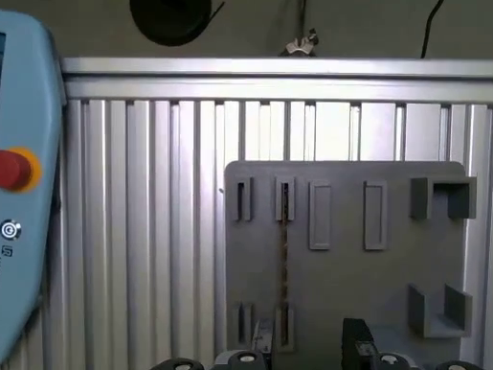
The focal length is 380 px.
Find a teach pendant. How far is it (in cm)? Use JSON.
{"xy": [5, 192], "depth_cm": 30.3}
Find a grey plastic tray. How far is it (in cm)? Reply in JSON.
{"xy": [393, 259], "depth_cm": 32.9}
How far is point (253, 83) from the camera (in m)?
0.328
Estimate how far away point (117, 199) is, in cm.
33.5
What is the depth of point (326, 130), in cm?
33.0
